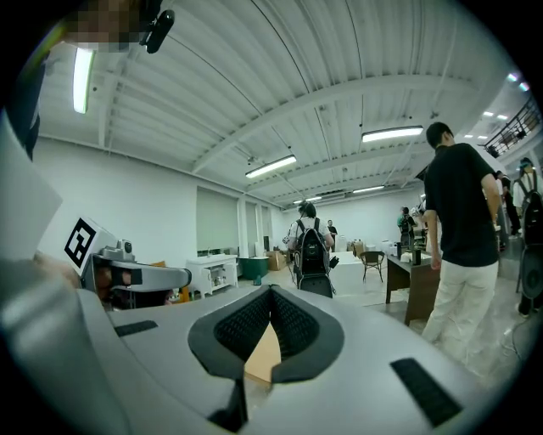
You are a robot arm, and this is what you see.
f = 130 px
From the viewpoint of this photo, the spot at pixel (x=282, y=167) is 122.9 in away.
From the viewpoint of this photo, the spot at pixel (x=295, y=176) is 128.7 in away.
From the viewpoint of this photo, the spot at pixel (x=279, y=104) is 55.5 in away.
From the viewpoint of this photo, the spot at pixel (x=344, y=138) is 81.7 in away.
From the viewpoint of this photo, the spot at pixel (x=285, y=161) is 88.3 in away.
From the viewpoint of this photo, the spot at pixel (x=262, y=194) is 184.3 in away.
